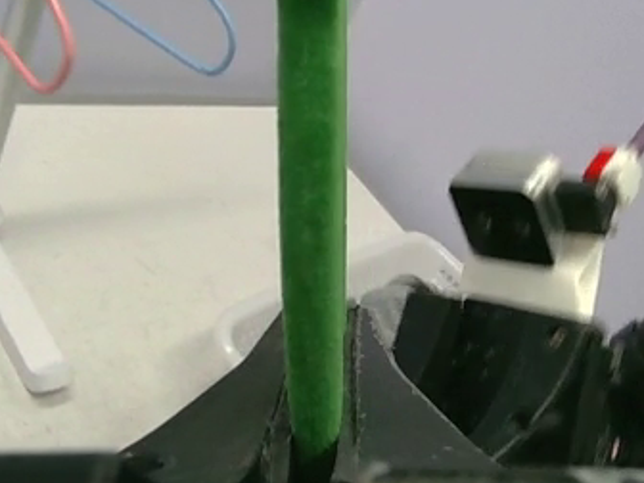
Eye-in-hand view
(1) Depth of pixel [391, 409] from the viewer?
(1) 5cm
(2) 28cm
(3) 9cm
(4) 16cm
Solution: 3
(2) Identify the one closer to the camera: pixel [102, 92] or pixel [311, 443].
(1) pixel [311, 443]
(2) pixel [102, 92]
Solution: 1
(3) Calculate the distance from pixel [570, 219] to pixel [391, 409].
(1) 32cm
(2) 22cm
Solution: 2
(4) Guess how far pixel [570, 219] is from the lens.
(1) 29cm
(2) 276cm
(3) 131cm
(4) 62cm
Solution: 1
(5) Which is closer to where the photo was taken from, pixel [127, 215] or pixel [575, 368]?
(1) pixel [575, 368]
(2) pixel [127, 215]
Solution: 1
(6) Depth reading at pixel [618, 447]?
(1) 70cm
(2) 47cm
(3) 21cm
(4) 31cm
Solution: 4
